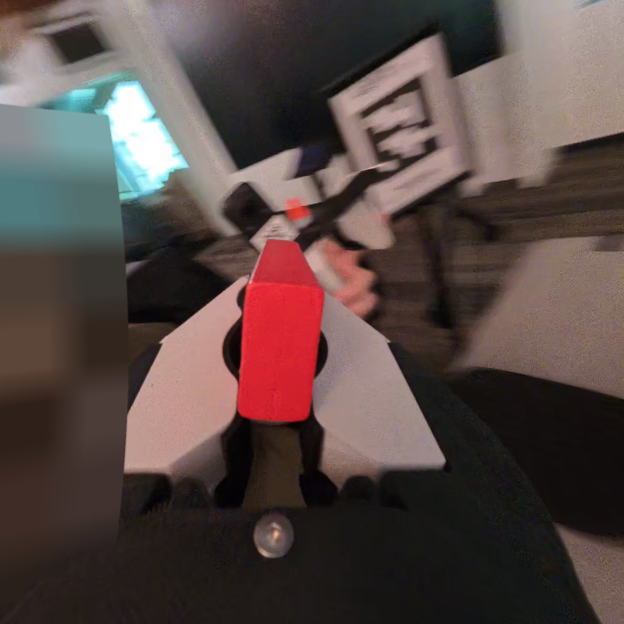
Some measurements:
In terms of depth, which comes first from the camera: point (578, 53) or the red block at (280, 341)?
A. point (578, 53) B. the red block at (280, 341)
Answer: B
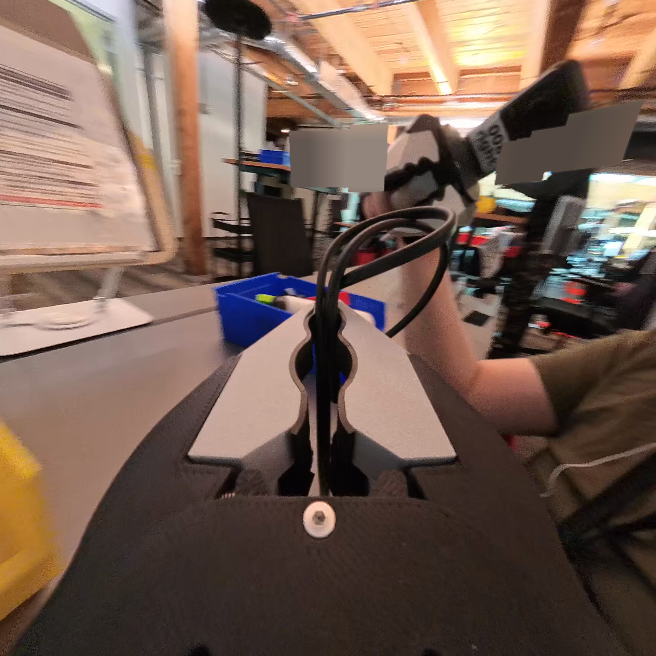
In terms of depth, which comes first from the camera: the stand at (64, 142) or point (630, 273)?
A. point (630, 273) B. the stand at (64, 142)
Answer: B
